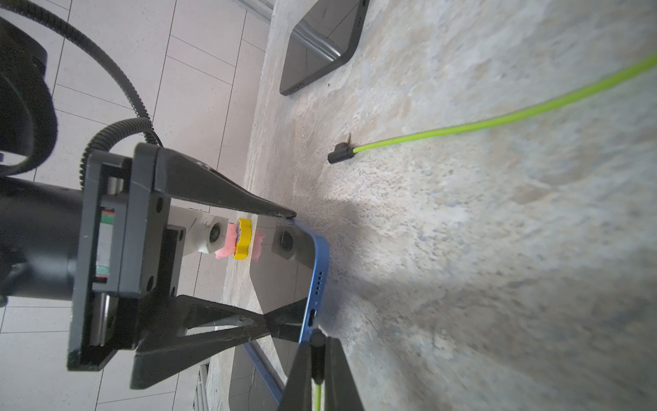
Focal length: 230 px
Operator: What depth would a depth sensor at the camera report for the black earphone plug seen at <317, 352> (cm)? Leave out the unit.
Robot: 8.7
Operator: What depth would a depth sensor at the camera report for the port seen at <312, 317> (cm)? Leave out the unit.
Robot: 11.6
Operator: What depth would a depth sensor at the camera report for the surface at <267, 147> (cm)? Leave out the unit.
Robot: 33.7
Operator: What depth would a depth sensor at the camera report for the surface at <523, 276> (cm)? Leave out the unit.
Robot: 6.9
